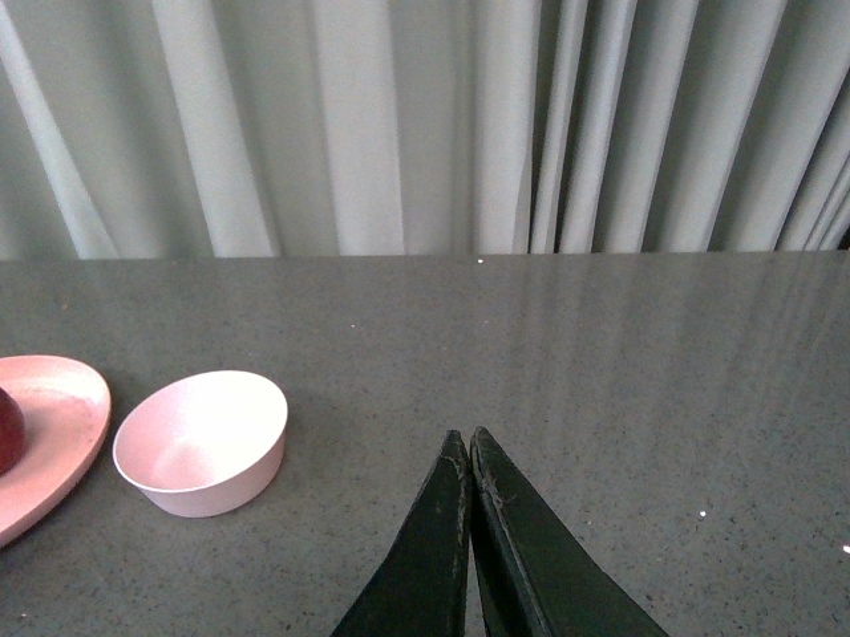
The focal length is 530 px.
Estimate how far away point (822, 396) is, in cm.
47.2
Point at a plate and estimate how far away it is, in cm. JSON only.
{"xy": [60, 394], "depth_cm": 46.3}
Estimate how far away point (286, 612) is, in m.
0.309
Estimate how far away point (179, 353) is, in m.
0.532
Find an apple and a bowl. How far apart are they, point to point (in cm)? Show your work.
Apple: at (9, 412), depth ~ 39.7 cm
Bowl: at (199, 447), depth ~ 41.6 cm
Difference across the image ~ 14.0 cm
Depth difference = 41.6 - 39.7 = 1.9 cm
Total distance = sqrt(difference across the image**2 + depth difference**2) = sqrt(14.0**2 + 1.9**2) = 14.1 cm
